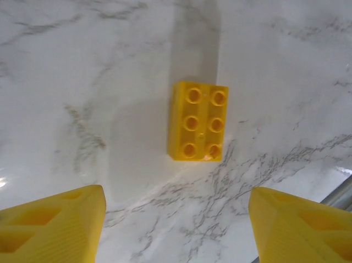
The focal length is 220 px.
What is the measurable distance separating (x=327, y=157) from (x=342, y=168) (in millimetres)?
22

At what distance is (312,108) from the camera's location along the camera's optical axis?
176 mm

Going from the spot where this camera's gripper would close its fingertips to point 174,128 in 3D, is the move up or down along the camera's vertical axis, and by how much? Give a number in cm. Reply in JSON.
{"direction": "up", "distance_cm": 3.1}

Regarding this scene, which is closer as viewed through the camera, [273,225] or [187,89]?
[273,225]

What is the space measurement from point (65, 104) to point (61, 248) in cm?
8.8

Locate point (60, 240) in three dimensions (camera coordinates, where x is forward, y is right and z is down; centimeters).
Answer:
(6.2, -3.3, 3.2)

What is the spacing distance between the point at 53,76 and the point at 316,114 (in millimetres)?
196

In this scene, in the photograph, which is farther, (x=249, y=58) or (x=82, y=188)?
(x=249, y=58)

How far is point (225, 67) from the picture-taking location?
0.152 m

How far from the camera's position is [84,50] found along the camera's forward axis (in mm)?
127

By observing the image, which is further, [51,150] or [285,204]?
[51,150]

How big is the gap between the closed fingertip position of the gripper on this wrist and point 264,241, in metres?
0.038

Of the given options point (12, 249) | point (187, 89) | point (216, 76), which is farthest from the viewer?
point (216, 76)

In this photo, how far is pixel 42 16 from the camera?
12.0cm

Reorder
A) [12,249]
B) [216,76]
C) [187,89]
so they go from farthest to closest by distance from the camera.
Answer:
[216,76] → [187,89] → [12,249]

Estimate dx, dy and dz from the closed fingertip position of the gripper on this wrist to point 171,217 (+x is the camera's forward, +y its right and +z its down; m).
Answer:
(0.058, -0.004, 0.033)

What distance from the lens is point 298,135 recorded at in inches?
6.90

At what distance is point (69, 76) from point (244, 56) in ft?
0.388

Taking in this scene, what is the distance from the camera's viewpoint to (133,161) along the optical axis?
142mm

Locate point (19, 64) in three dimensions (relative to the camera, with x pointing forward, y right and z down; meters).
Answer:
(0.119, -0.087, -0.037)

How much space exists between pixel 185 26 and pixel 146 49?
31 millimetres

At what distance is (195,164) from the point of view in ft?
0.505

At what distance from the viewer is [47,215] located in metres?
0.072

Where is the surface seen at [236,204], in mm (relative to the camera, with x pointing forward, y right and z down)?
(167, 48, 57)

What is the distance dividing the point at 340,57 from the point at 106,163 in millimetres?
204

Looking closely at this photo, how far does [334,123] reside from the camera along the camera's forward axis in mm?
184

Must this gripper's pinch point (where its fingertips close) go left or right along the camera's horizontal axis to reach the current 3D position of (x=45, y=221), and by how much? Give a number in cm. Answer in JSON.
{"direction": "left", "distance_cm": 4.5}
